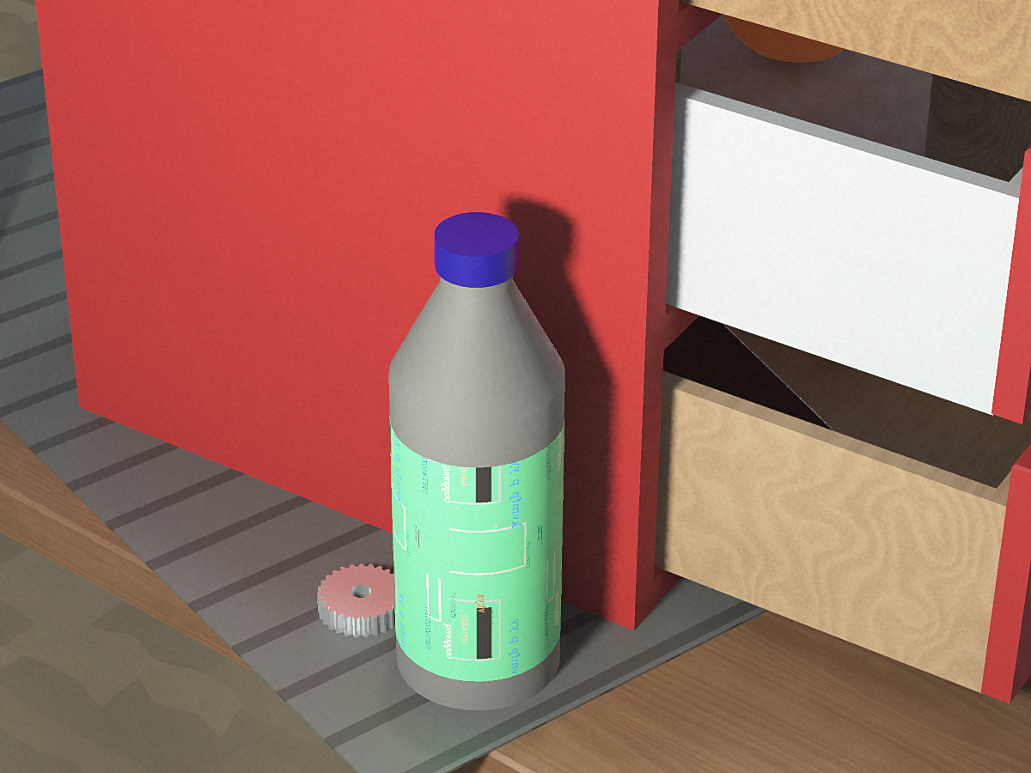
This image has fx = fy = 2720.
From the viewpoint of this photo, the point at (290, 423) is 114.4 cm away.
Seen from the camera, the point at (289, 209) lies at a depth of 108.0 cm.
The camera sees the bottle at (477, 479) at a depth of 98.9 cm.
